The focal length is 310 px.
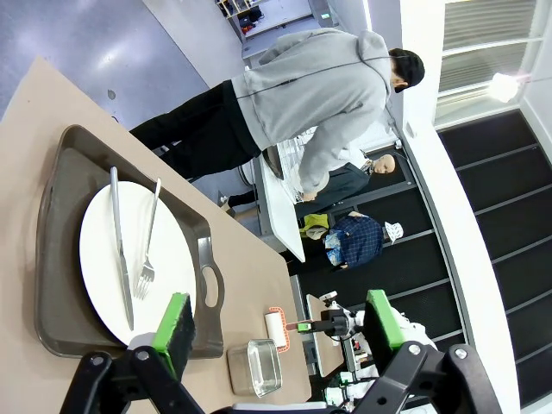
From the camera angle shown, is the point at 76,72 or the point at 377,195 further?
the point at 377,195

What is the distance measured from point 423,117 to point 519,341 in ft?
10.227

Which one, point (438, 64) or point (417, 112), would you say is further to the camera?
point (417, 112)

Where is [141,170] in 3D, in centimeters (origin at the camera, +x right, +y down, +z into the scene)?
(-23.5, -7.3, 51.6)

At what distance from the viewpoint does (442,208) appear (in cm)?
360.3

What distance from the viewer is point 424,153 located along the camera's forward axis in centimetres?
392.0

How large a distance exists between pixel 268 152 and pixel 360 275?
3044mm

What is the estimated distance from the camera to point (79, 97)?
38.8 cm

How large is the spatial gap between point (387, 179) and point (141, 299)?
433.2 centimetres

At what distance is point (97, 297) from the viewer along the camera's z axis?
31.8 centimetres

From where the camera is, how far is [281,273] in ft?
3.887

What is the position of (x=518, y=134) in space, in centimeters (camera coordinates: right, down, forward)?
(338.7, -107.8, 333.3)

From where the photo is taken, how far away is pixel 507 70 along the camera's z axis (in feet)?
9.868

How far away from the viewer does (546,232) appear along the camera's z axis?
2837 millimetres

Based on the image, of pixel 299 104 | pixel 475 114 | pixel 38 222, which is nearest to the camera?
pixel 38 222

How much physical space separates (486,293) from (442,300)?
0.614m

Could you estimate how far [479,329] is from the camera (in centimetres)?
295.8

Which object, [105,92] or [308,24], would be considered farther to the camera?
[308,24]

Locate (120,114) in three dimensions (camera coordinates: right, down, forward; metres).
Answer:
(-0.973, -0.612, 1.746)

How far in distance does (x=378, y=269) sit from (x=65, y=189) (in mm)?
4146

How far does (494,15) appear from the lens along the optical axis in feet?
7.636

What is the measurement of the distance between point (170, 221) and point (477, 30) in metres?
3.784

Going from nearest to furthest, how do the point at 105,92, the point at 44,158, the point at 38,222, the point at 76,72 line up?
1. the point at 38,222
2. the point at 44,158
3. the point at 76,72
4. the point at 105,92
